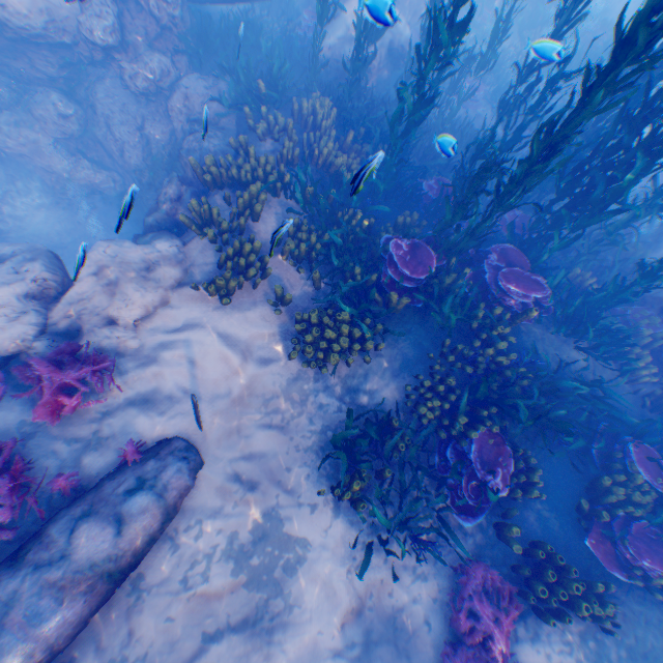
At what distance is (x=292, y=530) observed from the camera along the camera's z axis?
5.52 metres

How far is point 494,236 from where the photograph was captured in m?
9.15

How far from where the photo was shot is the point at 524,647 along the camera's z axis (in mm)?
5340

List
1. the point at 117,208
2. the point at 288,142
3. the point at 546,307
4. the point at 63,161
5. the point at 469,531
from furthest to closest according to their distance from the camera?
the point at 117,208 → the point at 63,161 → the point at 288,142 → the point at 546,307 → the point at 469,531

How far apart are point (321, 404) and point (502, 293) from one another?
4458mm

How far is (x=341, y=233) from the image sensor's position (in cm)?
705

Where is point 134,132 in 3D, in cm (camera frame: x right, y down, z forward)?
(-653, -660, 1097)

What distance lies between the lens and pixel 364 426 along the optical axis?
22.1ft

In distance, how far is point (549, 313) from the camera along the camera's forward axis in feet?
24.1

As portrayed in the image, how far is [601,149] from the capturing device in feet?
19.6

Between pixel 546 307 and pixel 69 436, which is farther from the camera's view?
pixel 546 307

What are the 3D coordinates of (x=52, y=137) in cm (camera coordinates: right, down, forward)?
(-950, -661, 1128)

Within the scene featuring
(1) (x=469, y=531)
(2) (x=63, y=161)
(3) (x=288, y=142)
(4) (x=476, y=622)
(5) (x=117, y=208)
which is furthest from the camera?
(5) (x=117, y=208)

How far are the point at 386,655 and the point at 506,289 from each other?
6.68m

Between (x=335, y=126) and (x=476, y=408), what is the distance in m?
8.75

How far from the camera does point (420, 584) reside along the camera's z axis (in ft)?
18.4

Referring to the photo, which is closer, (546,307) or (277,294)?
(277,294)

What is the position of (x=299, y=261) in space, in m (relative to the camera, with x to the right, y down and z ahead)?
(-0.69, -1.53, 7.24)

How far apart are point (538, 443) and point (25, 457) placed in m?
9.05

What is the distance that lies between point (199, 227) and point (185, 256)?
0.74m

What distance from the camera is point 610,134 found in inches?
227

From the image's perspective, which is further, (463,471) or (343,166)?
(343,166)

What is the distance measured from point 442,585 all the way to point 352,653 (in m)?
1.80
